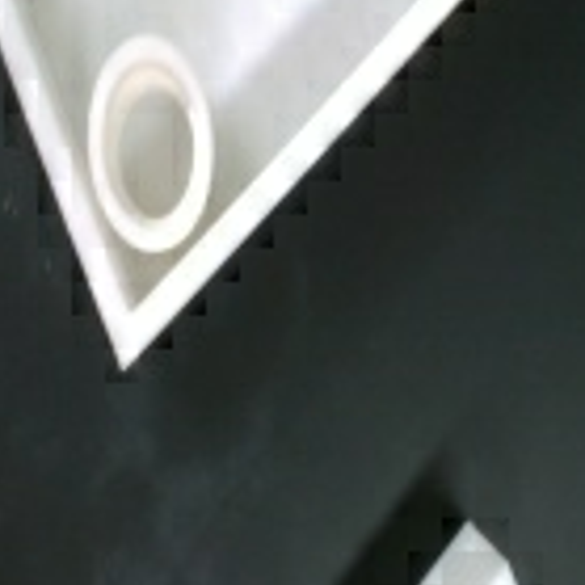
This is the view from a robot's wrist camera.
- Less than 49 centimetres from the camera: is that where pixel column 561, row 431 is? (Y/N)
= Y
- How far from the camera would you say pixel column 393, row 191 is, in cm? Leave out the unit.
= 22.1
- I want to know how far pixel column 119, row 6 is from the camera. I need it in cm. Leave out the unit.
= 20.5
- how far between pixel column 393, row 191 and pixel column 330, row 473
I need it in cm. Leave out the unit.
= 5.7
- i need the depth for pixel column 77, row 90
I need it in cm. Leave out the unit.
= 20.3
